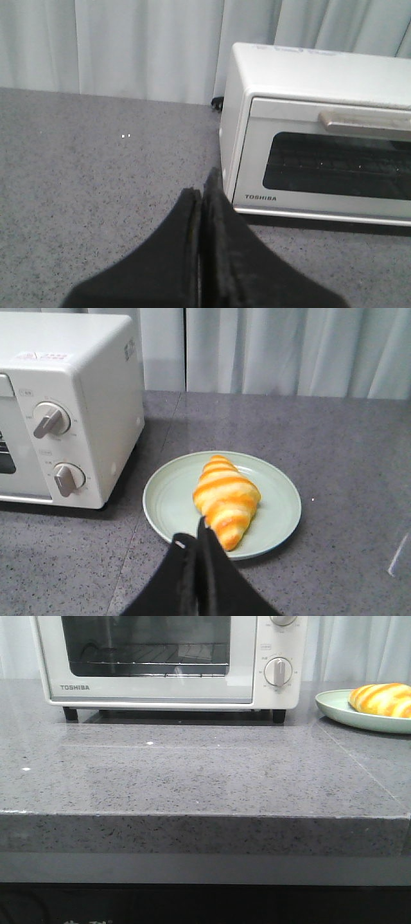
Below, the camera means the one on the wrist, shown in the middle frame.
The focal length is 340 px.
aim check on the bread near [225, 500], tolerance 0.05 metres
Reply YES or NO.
NO.

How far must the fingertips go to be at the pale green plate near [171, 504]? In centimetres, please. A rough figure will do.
33 centimetres.

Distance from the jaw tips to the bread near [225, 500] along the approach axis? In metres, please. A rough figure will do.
0.25 metres.

